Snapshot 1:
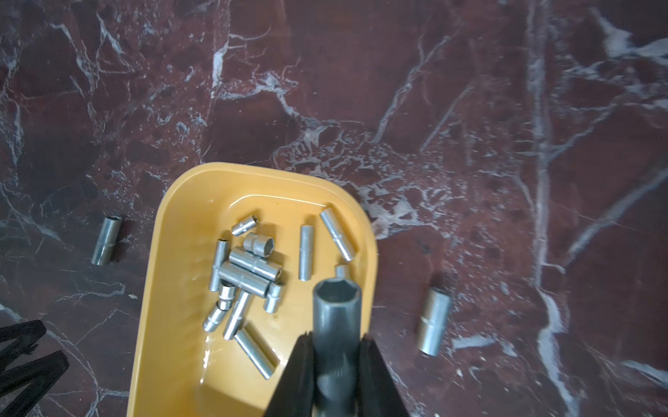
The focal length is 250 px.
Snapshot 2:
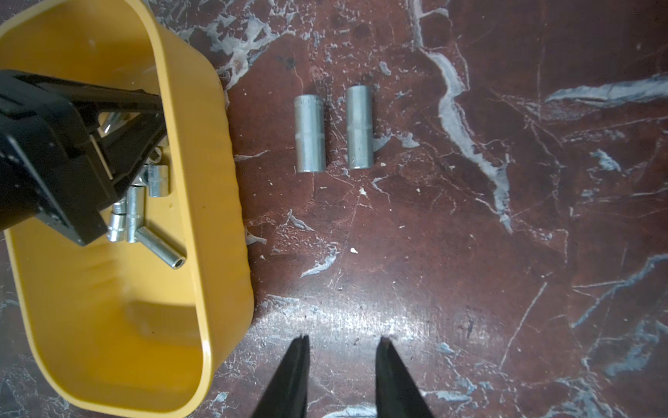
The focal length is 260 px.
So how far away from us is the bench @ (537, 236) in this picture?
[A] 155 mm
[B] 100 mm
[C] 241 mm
A
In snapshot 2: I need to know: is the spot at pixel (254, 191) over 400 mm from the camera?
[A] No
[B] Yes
A
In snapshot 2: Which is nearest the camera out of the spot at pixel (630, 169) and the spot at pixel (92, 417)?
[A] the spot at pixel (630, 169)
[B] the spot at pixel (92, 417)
A
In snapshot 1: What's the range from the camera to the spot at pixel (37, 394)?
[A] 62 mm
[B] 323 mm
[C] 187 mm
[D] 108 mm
C
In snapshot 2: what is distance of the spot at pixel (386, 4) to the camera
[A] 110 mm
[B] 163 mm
B
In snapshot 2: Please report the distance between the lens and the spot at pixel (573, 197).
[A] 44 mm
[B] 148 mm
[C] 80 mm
B
